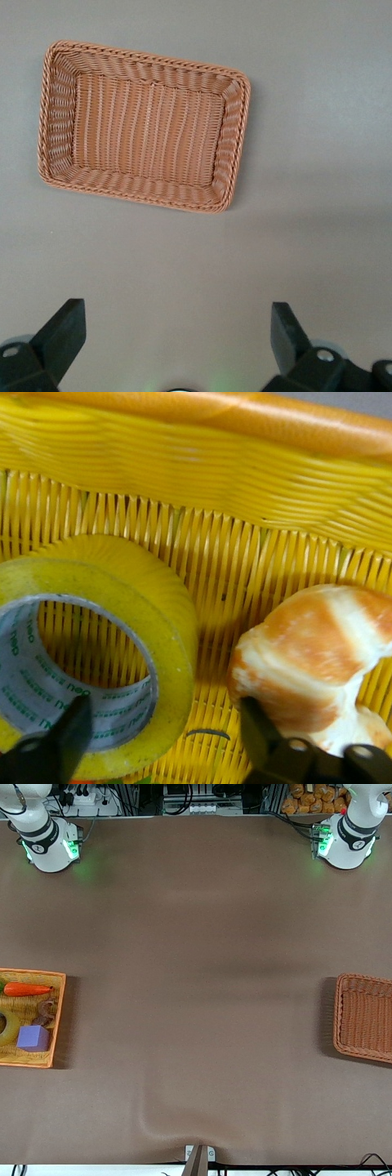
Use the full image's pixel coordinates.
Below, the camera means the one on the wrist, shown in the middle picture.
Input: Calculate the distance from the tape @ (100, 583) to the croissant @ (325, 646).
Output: 9.2 centimetres.
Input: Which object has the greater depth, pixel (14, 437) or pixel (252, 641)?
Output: Pixel (252, 641).
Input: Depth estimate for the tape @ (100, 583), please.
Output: 11.9 centimetres.
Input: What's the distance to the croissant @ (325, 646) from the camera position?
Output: 12.8 centimetres.
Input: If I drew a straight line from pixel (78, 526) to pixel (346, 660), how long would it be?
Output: 14.0 centimetres.
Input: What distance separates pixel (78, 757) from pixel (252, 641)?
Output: 9.1 centimetres.
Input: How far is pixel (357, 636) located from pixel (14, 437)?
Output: 15.4 centimetres.
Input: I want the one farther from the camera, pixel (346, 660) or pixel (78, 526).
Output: Pixel (78, 526).
